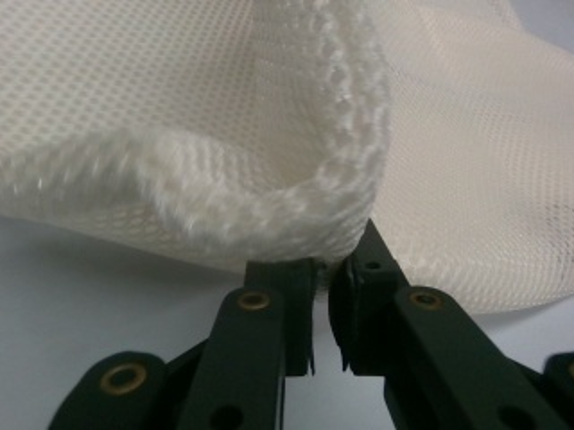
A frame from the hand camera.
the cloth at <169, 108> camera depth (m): 0.15
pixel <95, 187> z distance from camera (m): 0.09
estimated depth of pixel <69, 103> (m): 0.13
